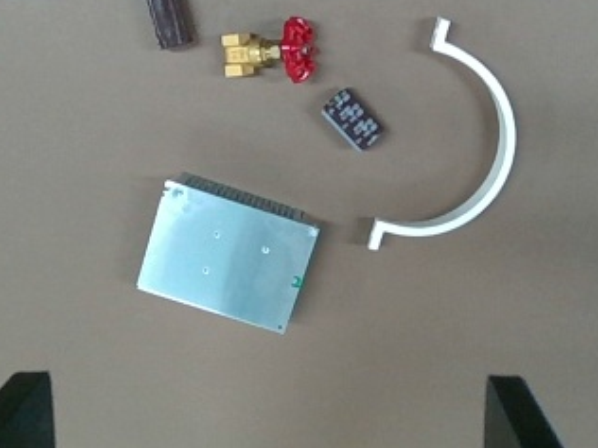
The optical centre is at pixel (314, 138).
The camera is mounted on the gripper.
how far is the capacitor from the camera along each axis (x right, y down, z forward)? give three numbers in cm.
-11.8, -10.3, 57.9
